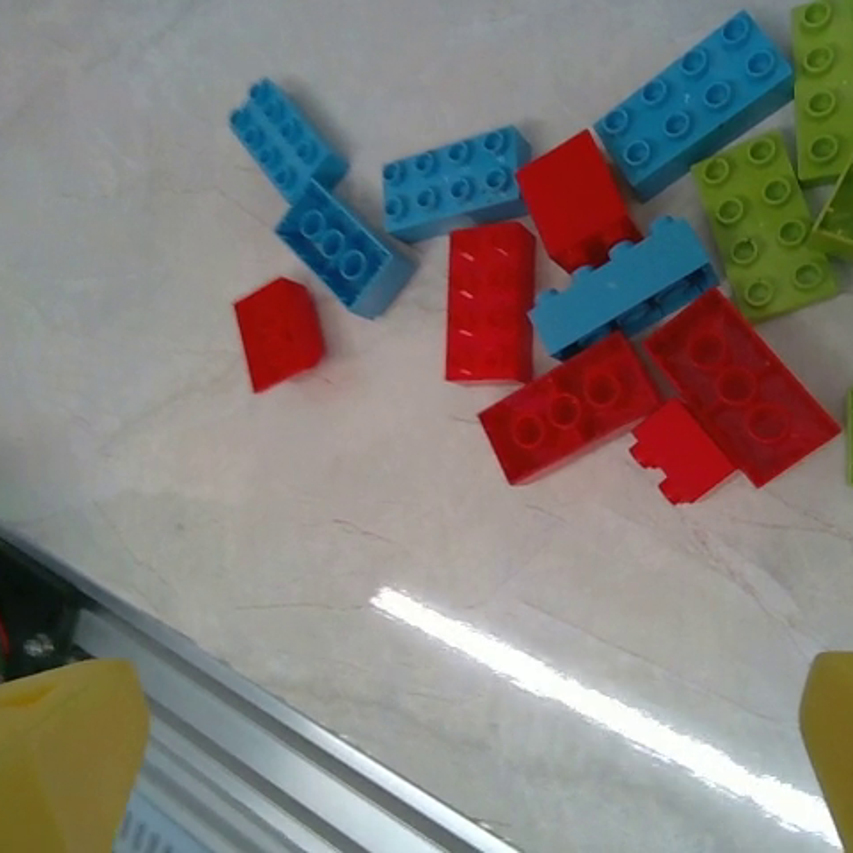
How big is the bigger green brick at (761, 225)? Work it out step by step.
Physical size ≈ 6.4 cm
Edge pixels: (732, 147), (792, 309)
Size in the image = sqrt((792 - 732)^2 + (309 - 147)^2) = 173 px
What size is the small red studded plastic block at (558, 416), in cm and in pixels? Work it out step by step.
Physical size ≈ 6.4 cm
Edge pixels: (496, 453), (643, 367)
Size in the image = sqrt((643 - 496)^2 + (453 - 367)^2) = 170 px
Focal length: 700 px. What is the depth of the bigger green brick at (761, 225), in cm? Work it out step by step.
Distance from the camera = focal length * physical size / size in the image = 700 * 6.4 / 173 = 25.9 cm
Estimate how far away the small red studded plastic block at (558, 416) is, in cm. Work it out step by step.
Distance from the camera = focal length * physical size / size in the image = 700 * 6.4 / 170 = 26.4 cm
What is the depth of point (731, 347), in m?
0.239
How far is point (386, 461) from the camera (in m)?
0.319
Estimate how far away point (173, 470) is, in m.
0.379
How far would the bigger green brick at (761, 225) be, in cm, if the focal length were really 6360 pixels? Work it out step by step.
Distance from the camera = focal length * physical size / size in the image = 6360 * 6.4 / 173 = 235.3 cm
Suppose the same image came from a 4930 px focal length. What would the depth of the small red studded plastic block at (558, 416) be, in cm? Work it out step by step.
Distance from the camera = focal length * physical size / size in the image = 4930 * 6.4 / 170 = 185.6 cm
